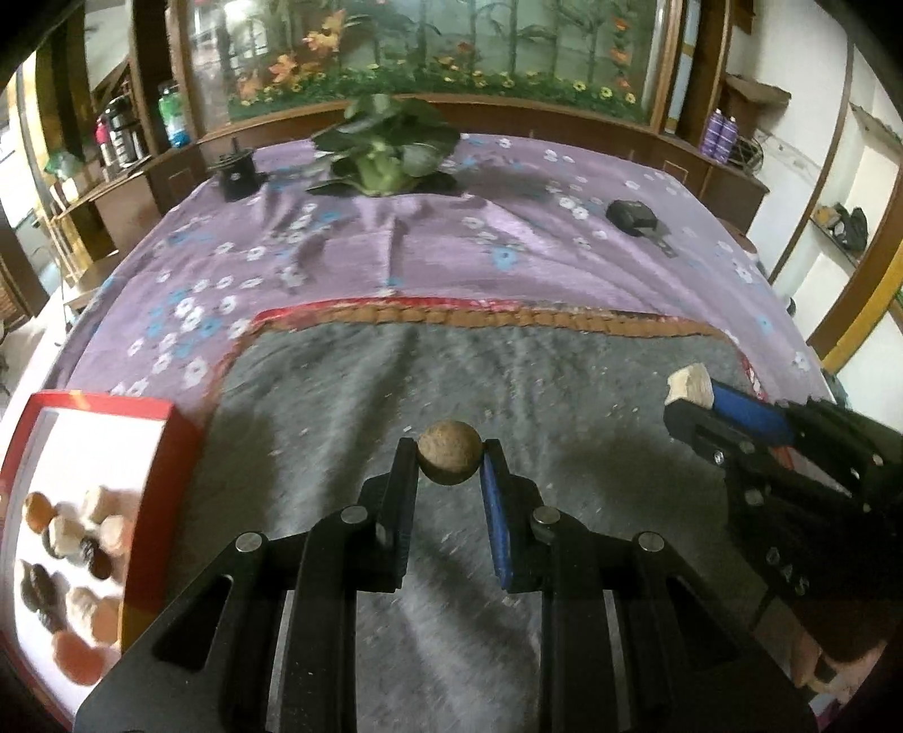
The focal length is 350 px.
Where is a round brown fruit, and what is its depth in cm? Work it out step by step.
Position in the image: (450, 460)
Edges: (416, 453), (483, 453)
Size in pixels = 483 - 416 = 67 px
Actual size ≈ 2.1 cm
Depth = focal length * actual size / size in pixels = 350 * 2.1 / 67 = 11.0 cm
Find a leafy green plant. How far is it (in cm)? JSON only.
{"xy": [385, 147], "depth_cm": 29.8}
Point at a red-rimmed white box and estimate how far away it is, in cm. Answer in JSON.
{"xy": [169, 450], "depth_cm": 13.7}
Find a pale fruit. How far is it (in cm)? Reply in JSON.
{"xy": [688, 383], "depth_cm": 13.2}
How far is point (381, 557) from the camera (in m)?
0.07
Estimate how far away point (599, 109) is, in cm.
94.5
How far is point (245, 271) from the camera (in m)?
0.27
